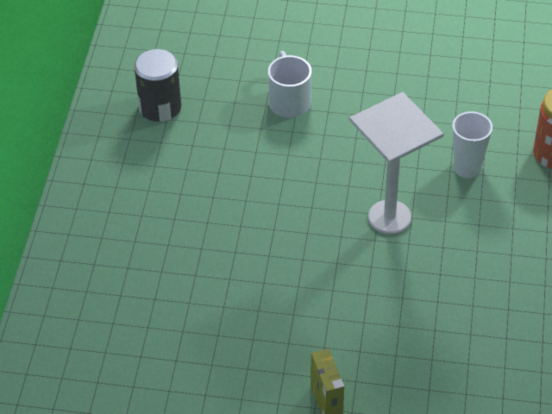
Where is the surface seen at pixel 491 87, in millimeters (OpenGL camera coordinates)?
(378, 210, -2654)

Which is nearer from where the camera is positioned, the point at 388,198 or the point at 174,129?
the point at 388,198

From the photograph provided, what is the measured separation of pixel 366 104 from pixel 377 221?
0.270m

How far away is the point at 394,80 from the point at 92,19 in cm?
140.0

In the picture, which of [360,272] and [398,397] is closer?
[398,397]

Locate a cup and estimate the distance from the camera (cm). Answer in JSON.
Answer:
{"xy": [470, 142], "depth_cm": 243.9}

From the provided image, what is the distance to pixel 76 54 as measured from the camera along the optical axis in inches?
148.92

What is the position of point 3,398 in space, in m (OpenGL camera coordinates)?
(-0.405, -0.285, -2.249)

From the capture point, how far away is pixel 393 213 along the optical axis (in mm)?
2440

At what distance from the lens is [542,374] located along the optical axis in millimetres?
2264

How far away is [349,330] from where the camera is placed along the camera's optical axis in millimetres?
2321

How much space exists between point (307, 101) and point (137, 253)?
1.371 ft

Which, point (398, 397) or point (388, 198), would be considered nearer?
point (398, 397)

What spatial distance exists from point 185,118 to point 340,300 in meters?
0.470

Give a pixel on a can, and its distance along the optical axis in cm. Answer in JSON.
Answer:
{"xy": [158, 85], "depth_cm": 253.7}

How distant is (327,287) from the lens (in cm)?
237.5

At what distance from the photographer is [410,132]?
2.284 meters

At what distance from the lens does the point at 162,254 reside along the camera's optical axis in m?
2.422

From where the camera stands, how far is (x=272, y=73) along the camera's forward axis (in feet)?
8.544
